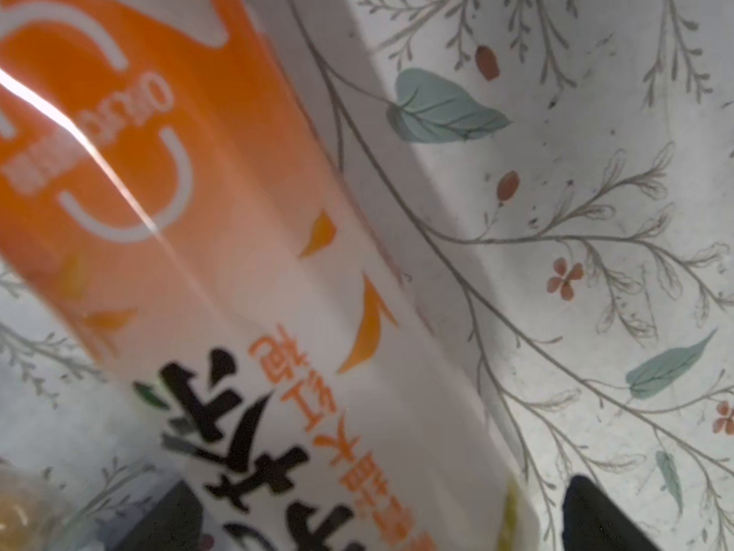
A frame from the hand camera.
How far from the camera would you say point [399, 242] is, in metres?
Around 0.121 m.
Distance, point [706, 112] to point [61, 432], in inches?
They're about 7.7 in apart.
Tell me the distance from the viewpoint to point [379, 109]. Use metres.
Around 0.112 m.
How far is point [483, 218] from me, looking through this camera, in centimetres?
12.4 cm from the camera.
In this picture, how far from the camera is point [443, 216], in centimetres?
Roughly 12.2 cm from the viewpoint.
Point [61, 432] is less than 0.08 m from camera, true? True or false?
False
